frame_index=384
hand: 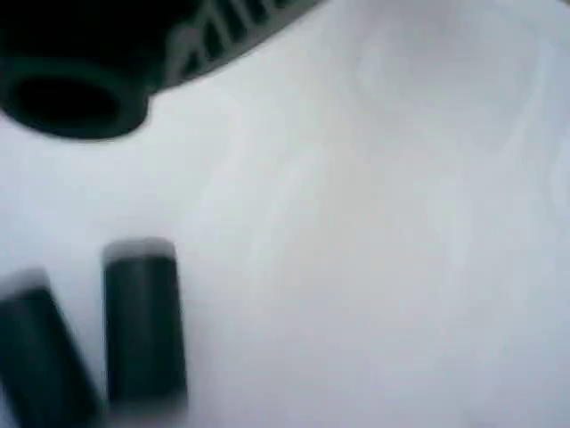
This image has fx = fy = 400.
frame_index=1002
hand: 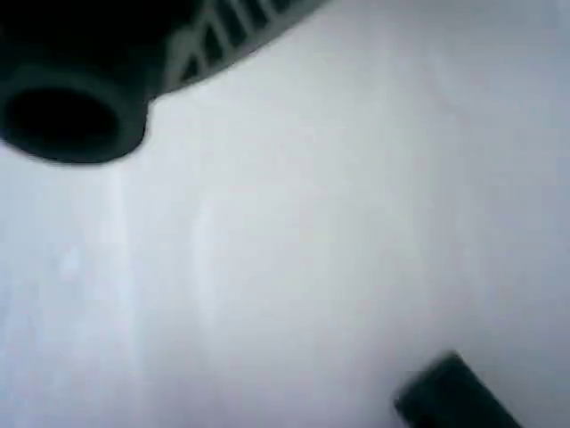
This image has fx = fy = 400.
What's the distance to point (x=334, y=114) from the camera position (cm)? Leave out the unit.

20.0

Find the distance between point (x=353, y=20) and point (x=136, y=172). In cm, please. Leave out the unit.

13.2

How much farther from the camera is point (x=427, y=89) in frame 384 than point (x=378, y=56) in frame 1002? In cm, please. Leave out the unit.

4.1

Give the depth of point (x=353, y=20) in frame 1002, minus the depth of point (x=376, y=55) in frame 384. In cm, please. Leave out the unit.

-4.2

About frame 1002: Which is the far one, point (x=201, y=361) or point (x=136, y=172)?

point (x=201, y=361)

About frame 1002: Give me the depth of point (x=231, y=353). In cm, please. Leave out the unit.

24.8

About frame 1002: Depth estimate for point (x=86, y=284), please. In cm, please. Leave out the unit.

23.8

